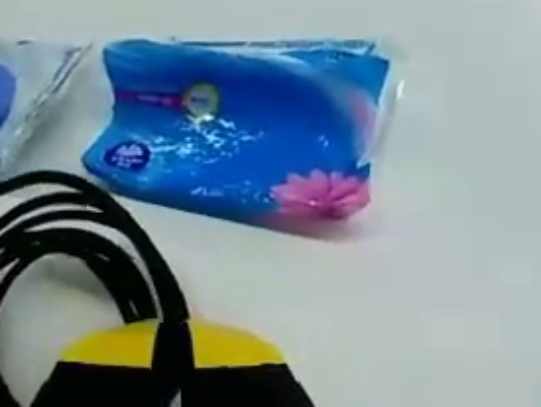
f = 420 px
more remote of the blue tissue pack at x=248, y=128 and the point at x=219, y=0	the point at x=219, y=0
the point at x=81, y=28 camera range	0.27 meters
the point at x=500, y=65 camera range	0.19 meters
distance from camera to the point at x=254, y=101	0.18 meters
